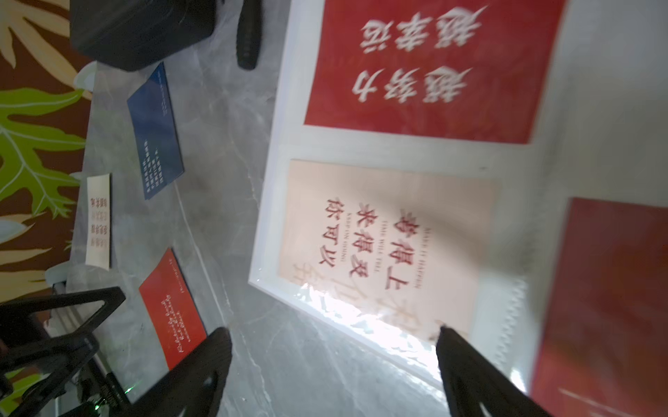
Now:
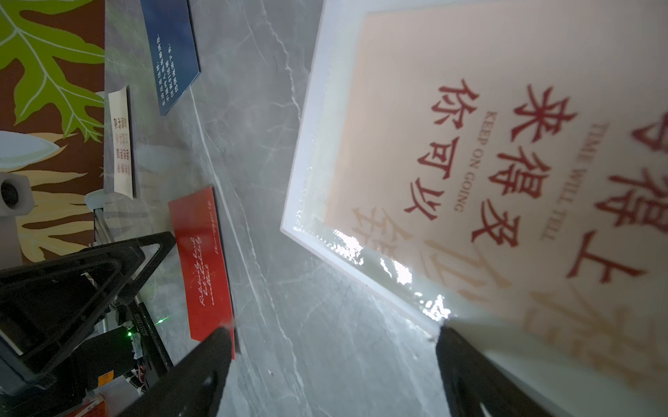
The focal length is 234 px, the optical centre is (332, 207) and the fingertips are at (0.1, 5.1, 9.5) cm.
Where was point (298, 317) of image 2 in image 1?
[264, 346]
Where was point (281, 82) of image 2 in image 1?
[245, 184]
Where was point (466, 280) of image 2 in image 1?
[350, 297]
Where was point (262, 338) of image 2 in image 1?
[236, 371]
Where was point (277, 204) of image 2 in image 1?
[245, 265]
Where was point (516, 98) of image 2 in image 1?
[357, 207]
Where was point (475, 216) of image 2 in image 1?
[350, 263]
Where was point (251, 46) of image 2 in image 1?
[223, 160]
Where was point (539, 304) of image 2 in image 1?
[379, 304]
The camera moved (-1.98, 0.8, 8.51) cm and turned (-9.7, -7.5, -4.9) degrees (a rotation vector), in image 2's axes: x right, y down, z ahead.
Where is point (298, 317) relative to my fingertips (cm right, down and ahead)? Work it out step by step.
In image 1: (264, 346)
Lens distortion: small, but non-square pixels can throw off triangulation
Depth by eye: about 15.7 cm
Right of the camera: about -2.3 cm
Down from the camera: about 6.9 cm
Offset = (right, down, depth) - fingertips = (-2.3, 6.9, 15.7) - (0.1, 5.1, 9.5) = (-2.4, 1.8, 6.2) cm
Is that point where the fingertips would close? no
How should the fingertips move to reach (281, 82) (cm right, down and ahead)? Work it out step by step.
In image 1: (245, 184)
Lens distortion: small, but non-square pixels can throw off triangulation
Depth by eye: about 14.7 cm
Right of the camera: about -3.2 cm
Down from the camera: about -7.4 cm
Offset = (right, down, depth) - fingertips = (-3.2, -7.4, 14.7) - (0.1, 5.1, 9.5) = (-3.3, -12.5, 5.2) cm
Is that point where the fingertips would close? no
